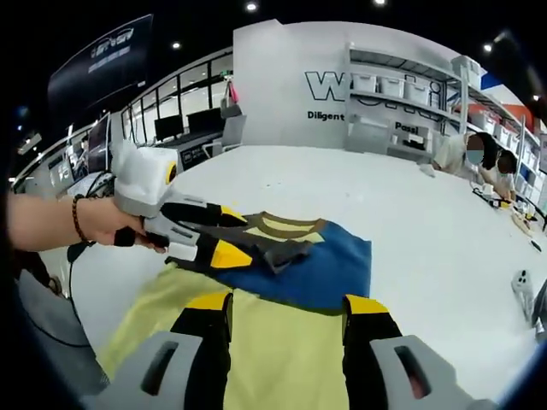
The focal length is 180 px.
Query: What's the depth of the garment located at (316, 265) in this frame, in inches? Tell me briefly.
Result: From the viewpoint of this photo, the garment located at (316, 265) is 10.3in away.
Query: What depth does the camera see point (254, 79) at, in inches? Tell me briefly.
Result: Measured from the camera, point (254, 79) is 85.4in away.
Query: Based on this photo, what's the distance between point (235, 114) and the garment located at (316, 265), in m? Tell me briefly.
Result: The Euclidean distance from point (235, 114) to the garment located at (316, 265) measures 2.615m.
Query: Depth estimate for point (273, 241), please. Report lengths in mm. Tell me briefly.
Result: Point (273, 241) is at a depth of 314mm.
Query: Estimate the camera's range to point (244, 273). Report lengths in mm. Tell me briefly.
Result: From the lens, point (244, 273) is about 249mm away.
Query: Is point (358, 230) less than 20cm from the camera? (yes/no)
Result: No
